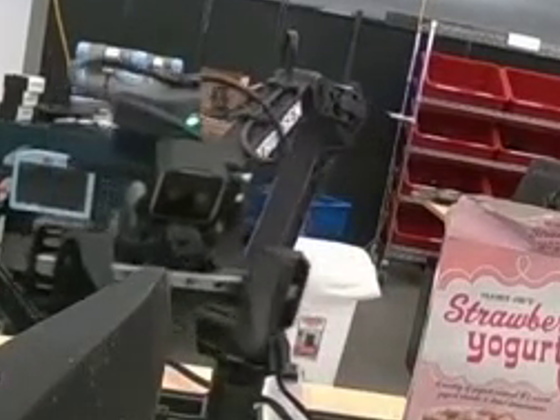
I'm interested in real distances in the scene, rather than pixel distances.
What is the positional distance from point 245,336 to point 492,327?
0.241 meters

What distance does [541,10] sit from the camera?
4.545m

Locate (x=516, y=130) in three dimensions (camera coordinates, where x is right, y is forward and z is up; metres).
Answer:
(1.218, 3.637, 0.413)

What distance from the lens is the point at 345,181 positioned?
366.6 cm

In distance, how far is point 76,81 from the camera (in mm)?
2469

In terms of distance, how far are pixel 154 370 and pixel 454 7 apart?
4.757m

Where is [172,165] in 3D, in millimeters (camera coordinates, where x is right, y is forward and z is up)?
(-70, 473, 30)

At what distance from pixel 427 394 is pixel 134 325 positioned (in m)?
0.542

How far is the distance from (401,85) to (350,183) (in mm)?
563

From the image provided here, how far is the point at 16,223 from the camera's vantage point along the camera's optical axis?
2426mm

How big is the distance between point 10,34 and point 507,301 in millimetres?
4432

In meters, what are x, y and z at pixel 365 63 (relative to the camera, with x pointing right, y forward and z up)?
(0.437, 3.611, 0.748)

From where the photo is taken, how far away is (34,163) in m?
2.318

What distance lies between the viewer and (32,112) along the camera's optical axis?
247.2cm

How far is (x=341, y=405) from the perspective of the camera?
79.8 centimetres

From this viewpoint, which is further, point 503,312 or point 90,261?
point 503,312

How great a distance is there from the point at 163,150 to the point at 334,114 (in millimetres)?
303

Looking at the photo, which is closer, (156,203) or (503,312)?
(156,203)

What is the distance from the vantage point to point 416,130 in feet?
11.810

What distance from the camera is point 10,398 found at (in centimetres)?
6.6
